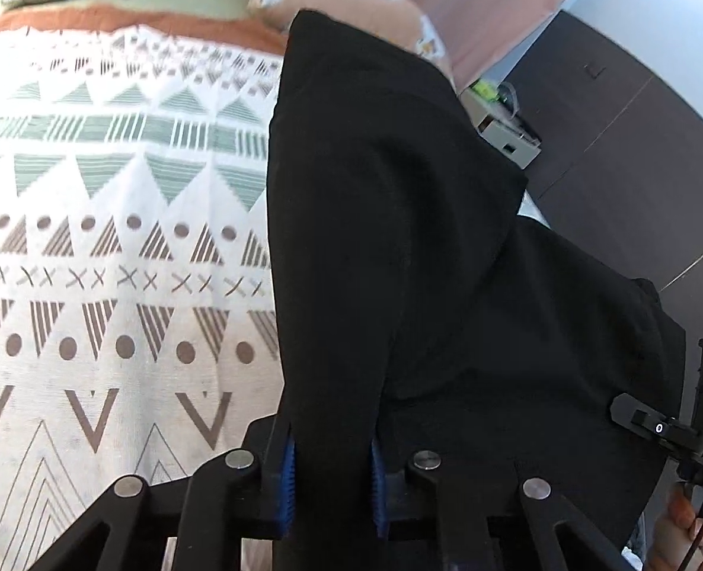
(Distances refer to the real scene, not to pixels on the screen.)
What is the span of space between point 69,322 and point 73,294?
23 mm

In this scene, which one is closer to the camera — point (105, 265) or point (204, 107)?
point (105, 265)

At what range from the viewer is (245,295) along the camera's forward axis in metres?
0.276

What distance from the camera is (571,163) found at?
1412 millimetres

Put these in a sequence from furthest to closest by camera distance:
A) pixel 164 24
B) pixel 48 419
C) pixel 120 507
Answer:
pixel 164 24 → pixel 48 419 → pixel 120 507

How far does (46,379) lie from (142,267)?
0.116 metres

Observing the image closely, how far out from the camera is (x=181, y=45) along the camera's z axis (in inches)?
18.90

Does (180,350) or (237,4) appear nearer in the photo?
(180,350)

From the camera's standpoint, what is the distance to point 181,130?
36.2 centimetres

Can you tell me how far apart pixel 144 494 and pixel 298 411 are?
0.148 ft

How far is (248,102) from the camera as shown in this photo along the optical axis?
1.521 feet

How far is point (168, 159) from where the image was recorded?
0.325m

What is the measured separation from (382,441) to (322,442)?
0.016 meters

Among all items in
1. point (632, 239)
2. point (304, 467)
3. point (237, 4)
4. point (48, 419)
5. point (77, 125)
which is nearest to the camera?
point (304, 467)

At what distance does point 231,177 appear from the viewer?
13.76 inches

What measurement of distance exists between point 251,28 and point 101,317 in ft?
2.422

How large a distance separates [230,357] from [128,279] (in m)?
0.099

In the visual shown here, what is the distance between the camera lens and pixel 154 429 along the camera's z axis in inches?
7.47

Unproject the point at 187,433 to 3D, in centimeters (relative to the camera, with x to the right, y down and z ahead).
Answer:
(-10.1, 9.3, 19.8)

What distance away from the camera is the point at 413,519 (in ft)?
0.205

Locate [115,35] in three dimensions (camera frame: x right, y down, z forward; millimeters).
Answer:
(-398, -443, 424)

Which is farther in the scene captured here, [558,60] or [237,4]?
[558,60]

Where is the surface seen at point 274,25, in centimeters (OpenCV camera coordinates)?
(-17.3, -62.9, 70.2)
